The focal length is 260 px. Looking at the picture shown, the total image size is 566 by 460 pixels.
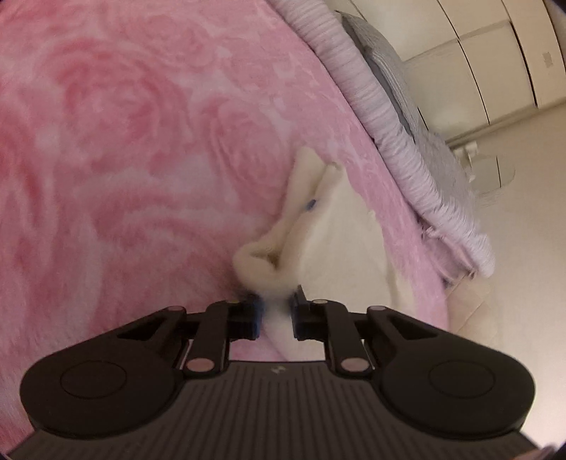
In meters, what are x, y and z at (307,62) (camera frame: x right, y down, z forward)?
(0.065, -0.357, 0.496)

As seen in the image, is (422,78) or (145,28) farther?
(422,78)

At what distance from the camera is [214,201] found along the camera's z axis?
0.558 ft

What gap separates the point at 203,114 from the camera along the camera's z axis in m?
0.191

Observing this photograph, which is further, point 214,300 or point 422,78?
point 422,78

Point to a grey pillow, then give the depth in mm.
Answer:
(386, 60), 602 mm

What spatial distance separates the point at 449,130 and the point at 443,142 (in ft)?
3.078

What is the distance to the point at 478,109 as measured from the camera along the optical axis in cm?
163.9

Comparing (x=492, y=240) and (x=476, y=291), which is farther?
(x=492, y=240)

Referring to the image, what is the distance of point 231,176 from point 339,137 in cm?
35.3

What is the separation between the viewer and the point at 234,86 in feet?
0.806

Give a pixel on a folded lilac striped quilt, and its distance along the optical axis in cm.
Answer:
[375,103], 62.3 cm

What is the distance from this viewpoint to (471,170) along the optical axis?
63.81 inches

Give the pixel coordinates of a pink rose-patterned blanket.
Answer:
(134,117)

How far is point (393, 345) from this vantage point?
66mm

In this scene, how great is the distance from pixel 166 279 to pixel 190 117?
0.395 feet

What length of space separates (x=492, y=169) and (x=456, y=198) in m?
1.223

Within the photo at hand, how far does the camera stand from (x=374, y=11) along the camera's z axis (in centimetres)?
137.9

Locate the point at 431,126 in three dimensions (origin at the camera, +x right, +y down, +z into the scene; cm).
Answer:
(137.4, -88.4, 194.6)

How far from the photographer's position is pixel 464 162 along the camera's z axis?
1.725m

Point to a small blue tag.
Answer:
(310, 204)

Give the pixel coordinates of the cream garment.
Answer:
(340,248)
